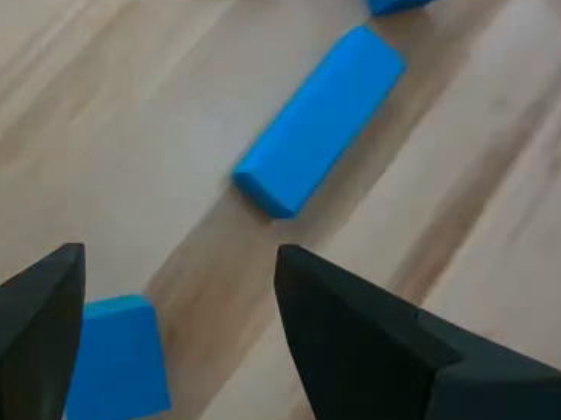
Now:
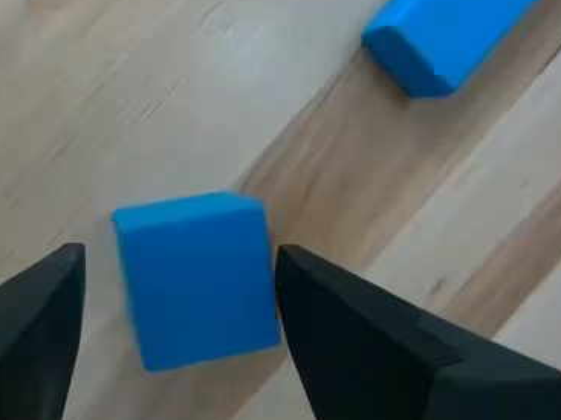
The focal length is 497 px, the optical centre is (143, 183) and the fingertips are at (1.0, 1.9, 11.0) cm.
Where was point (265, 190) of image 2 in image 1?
[165, 293]
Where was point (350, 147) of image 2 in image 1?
[228, 257]
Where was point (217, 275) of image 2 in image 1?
[122, 358]
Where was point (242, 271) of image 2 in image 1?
[145, 354]
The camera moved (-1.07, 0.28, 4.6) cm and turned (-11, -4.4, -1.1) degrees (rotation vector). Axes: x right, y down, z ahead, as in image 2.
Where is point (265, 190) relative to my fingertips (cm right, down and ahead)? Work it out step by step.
Match in image 1: (165, 293)
Lens distortion: small
With the camera's turn undone = (165, 293) rotated by (11, 4.4, 1.1) degrees = (201, 197)
Shift in x = 201 - 265 = -64 px
Pixels from centre = 201 - 143 = 58 px
Depth = (focal length × move right - pixels from centre × move ahead) / shift = (497 × (-1.07) - 58 × 4.6) / (-64) = (-531.79 - 266.8) / (-64) = -798.59 / (-64) = 12.5 cm
Right of the camera = (x - centre x) × depth / focal length = (265 - 143) × 12.5 / 497 = 3.1 cm
Down from the camera = (y - centre y) × depth / focal length = (190 - 183) × 12.5 / 497 = 0.2 cm
From the fingertips = (right, down, depth) - fingertips = (3.1, 0.2, 12.5) - (1.0, 1.9, 11.0) = (2.1, -1.7, 1.5) cm
If I closed now, would that point be between the fingertips? no
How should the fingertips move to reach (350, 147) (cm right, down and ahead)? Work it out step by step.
Match in image 1: (228, 257)
Lens distortion: small
With the camera's turn undone = (228, 257) rotated by (11, 4.4, 1.1) degrees = (266, 163)
Shift in x = 266 - 350 = -84 px
Pixels from centre = 266 - 143 = 123 px
Depth = (focal length × move right - pixels from centre × move ahead) / shift = (497 × (-1.07) - 123 × 4.6) / (-84) = (-531.79 - 565.8) / (-84) = -1097.59 / (-84) = 13.1 cm
Right of the camera = (x - centre x) × depth / focal length = (350 - 143) × 13.1 / 497 = 5.5 cm
Down from the camera = (y - centre y) × depth / focal length = (147 - 183) × 13.1 / 497 = -0.9 cm
From the fingertips = (right, down, depth) - fingertips = (5.5, -0.9, 13.1) - (1.0, 1.9, 11.0) = (4.5, -2.8, 2.1) cm
If I closed now, would that point be between the fingertips? no
